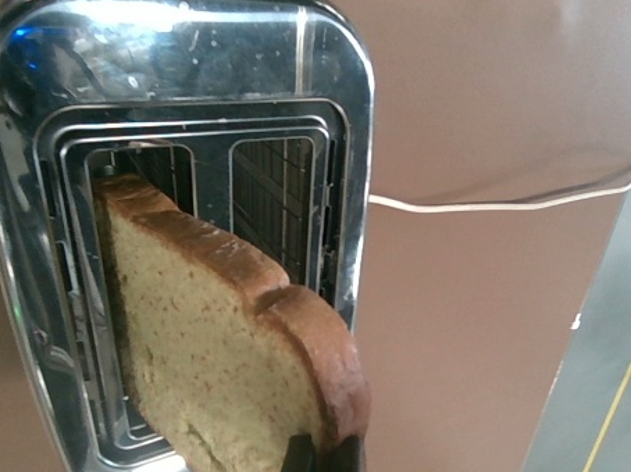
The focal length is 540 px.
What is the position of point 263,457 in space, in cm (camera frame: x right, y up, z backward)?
(-1.7, -7.1, -16.9)

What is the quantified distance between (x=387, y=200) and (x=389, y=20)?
0.156m

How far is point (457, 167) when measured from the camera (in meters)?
0.532

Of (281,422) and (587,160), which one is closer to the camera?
(281,422)

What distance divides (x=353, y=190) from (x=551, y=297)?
55.4 centimetres

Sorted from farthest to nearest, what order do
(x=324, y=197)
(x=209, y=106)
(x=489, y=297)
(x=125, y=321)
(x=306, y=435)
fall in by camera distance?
(x=489, y=297)
(x=324, y=197)
(x=125, y=321)
(x=209, y=106)
(x=306, y=435)

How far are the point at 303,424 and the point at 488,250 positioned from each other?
502 mm

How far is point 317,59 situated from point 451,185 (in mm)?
345

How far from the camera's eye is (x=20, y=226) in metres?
0.199

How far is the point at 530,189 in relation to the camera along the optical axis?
0.597 metres

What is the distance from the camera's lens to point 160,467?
0.268 m

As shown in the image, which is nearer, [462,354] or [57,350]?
[57,350]

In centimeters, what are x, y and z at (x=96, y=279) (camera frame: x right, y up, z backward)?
(-8.6, -1.8, -22.0)

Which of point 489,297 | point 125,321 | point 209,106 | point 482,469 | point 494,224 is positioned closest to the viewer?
point 209,106

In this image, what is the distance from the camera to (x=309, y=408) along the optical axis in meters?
0.145

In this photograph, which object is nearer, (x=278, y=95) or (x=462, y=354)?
(x=278, y=95)

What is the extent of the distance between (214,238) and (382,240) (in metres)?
0.357

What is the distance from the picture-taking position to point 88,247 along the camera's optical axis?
213mm

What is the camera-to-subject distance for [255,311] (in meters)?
0.155

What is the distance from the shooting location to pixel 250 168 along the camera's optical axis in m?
0.287

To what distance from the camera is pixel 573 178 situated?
62.5 centimetres

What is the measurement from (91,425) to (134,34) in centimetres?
16.5

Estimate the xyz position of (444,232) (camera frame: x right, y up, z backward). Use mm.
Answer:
(136, 4, -560)
